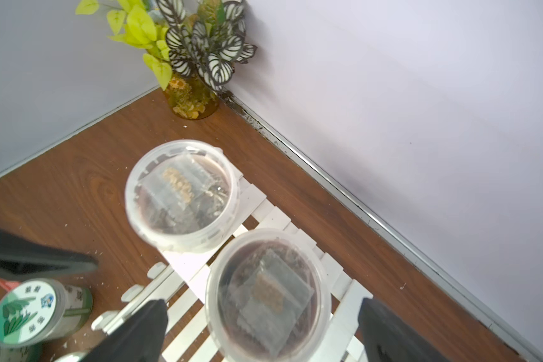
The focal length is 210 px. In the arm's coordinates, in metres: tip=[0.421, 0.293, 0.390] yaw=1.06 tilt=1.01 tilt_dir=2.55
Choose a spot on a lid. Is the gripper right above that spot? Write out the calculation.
Lid: at (24, 318)
Spot straight below the gripper: (236, 326)
Error right in the picture ≈ -0.308 m
Error up in the picture ≈ 0.006 m
Picture right, in the arm's axes = (cos(yaw), sin(yaw)) = (cos(1.06), sin(1.06)) = (0.489, 0.872)
Picture up, in the arm's axes = (-sin(yaw), cos(yaw)) = (-0.872, 0.489)
Move = error right × picture right + error up × picture up = -0.308 × (0.489, 0.872) + 0.006 × (-0.872, 0.489) = (-0.156, -0.266) m
New position = tip + move = (0.421, 0.293) + (-0.156, -0.266) = (0.265, 0.027) m
Distance to move = √((-0.156)² + (-0.266)²) = 0.308 m
Lined up (within 0.02 m)? 0.308 ≥ 0.02, so no
